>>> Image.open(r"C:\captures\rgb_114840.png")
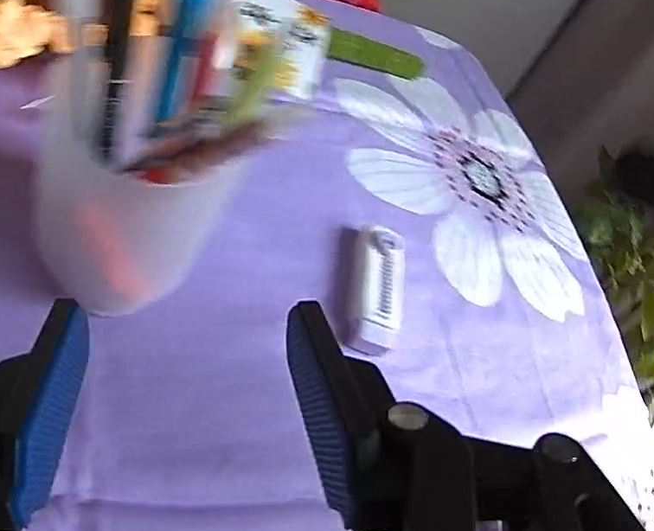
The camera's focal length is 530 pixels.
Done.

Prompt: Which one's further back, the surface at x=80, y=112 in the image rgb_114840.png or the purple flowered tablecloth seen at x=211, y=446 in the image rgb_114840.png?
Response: the purple flowered tablecloth seen at x=211, y=446 in the image rgb_114840.png

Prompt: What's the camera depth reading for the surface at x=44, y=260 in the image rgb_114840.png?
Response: approximately 20.2 cm

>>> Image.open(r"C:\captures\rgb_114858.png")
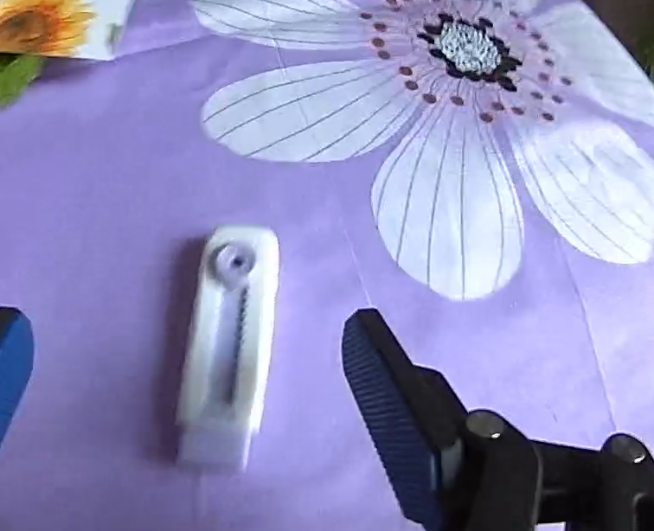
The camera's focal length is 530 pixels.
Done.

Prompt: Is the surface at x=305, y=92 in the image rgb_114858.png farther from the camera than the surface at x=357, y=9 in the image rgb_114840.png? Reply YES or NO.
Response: NO

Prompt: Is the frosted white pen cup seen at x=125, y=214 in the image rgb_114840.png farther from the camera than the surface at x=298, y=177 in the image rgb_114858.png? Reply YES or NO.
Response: NO

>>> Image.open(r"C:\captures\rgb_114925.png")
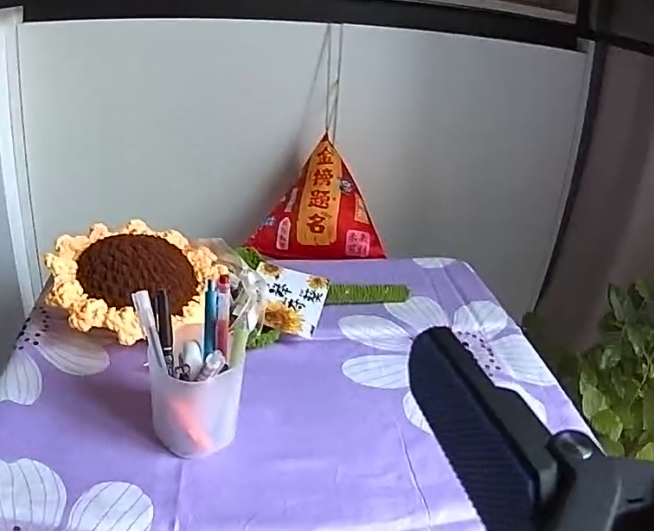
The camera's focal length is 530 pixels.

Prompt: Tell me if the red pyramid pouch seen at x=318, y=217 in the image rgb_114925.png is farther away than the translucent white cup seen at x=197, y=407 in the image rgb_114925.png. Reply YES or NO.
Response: YES

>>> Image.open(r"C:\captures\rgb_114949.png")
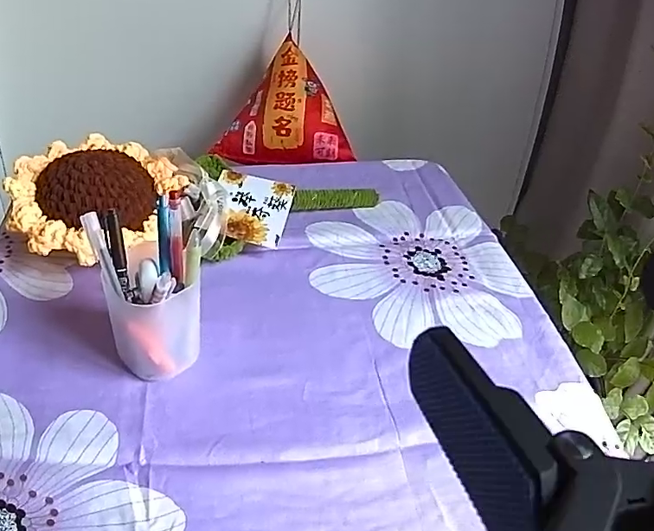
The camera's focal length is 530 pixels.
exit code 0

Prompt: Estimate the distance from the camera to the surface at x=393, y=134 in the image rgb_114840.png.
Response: approximately 38.5 cm

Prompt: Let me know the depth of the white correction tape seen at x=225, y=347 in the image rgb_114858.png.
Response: approximately 15.4 cm

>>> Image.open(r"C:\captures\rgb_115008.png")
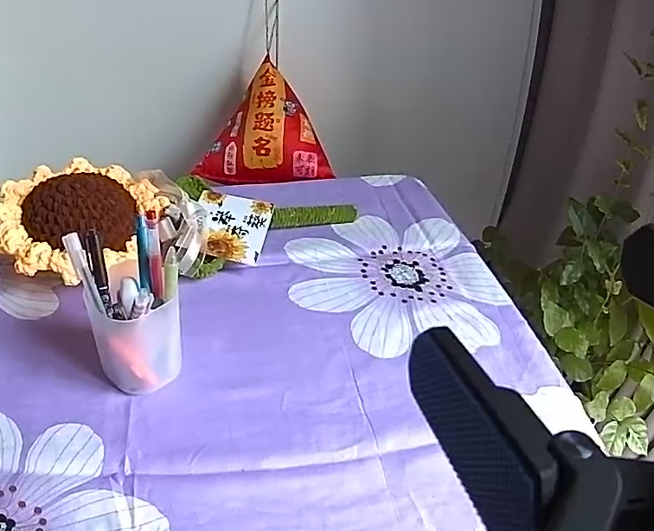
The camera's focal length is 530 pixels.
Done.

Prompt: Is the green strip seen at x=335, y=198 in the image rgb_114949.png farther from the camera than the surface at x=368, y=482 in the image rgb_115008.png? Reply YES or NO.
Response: YES

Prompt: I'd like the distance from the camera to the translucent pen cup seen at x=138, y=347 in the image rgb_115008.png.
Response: approximately 39.1 cm

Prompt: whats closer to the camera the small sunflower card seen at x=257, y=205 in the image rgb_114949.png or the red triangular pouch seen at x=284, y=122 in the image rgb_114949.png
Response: the small sunflower card

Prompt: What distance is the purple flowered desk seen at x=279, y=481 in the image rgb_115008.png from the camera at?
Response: approximately 38.2 cm

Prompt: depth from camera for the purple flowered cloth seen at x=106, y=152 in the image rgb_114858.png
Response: approximately 19.2 cm

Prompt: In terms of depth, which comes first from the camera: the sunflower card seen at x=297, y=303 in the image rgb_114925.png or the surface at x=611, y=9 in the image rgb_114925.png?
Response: the sunflower card seen at x=297, y=303 in the image rgb_114925.png

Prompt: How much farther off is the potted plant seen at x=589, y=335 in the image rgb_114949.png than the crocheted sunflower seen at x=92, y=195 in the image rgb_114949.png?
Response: approximately 18.7 cm

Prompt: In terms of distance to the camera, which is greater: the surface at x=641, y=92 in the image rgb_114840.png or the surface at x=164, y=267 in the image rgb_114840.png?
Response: the surface at x=641, y=92 in the image rgb_114840.png

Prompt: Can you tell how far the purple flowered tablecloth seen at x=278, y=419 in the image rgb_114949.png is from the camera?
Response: approximately 41.1 cm

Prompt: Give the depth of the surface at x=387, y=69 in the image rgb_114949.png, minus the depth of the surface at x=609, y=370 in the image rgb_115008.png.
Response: 13.3 cm

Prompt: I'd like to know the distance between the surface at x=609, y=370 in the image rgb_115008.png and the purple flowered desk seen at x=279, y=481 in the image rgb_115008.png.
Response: approximately 59.5 cm

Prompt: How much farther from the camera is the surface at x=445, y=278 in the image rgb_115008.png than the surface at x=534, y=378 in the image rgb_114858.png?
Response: 42.3 cm

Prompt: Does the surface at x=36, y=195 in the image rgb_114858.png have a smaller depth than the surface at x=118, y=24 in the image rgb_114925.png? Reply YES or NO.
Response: YES

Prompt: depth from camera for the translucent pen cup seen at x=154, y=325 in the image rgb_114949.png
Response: approximately 37.6 cm

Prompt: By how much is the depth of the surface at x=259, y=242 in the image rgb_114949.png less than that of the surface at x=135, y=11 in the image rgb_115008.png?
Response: 15.4 cm

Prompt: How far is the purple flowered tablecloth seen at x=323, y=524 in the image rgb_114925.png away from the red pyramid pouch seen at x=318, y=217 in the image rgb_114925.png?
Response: approximately 48.6 cm

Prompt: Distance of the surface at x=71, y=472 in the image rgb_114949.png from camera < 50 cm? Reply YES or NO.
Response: YES

